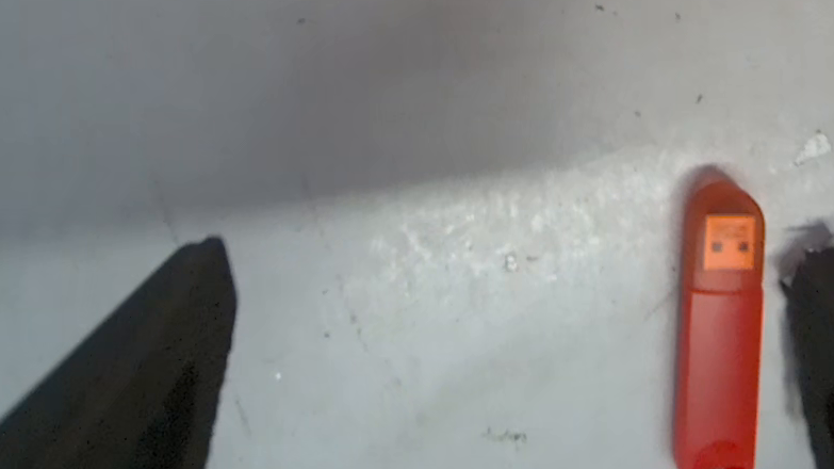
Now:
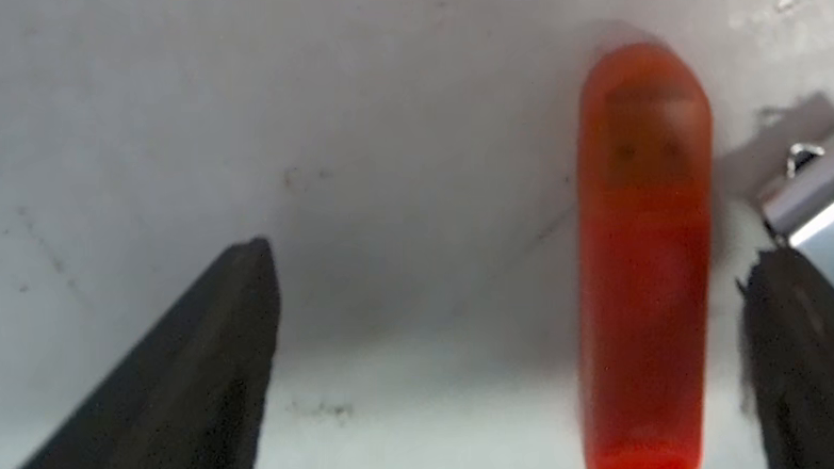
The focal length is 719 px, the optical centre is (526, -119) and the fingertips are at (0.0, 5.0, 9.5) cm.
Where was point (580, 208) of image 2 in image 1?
[681, 287]
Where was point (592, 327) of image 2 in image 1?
[687, 368]
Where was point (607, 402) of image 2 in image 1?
[707, 416]
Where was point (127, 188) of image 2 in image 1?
[407, 262]
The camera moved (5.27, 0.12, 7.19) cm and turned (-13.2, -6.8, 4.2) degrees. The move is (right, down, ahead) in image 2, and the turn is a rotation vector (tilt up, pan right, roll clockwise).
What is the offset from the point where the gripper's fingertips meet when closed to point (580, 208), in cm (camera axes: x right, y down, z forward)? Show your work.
Same point in image 1: (681, 287)
Lens distortion: small
Corrected for the turn = (681, 287) rotated by (13.2, 6.8, -4.2) degrees = (776, 86)
Parallax in x = 776 - 580 = 196 px
Pixels from centre = 776 - 526 = 250 px
Depth = (focal length * move right - pixels from centre * move ahead) / parallax = (719 * 5.27 - 250 * 7.19) / 196 = (3789.13 - 1797.5) / 196 = 1991.63 / 196 = 10.2 cm
Right of the camera: about 0.8 cm
Down from the camera: about 4.4 cm
From the fingertips = (right, down, depth) - fingertips = (0.8, 4.4, 10.2) - (0.0, 5.0, 9.5) = (0.8, -0.6, 0.7) cm
Would closing now pinch that exact spot? maybe
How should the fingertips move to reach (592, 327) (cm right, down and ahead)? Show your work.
Same point in image 1: (687, 368)
Lens distortion: small
Corrected for the turn = (687, 368) rotated by (13.2, 6.8, -4.2) degrees = (783, 153)
Parallax in x = 783 - 592 = 191 px
Pixels from centre = 783 - 526 = 257 px
Depth = (focal length * move right - pixels from centre * move ahead) / parallax = (719 * 5.27 - 257 * 7.19) / 191 = (3789.13 - 1847.83) / 191 = 1941.3 / 191 = 10.2 cm
Right of the camera: about 0.9 cm
Down from the camera: about 5.9 cm
From the fingertips = (right, down, depth) - fingertips = (0.9, 5.9, 10.2) - (0.0, 5.0, 9.5) = (0.9, 0.9, 0.7) cm
Would closing now pinch that exact spot? maybe
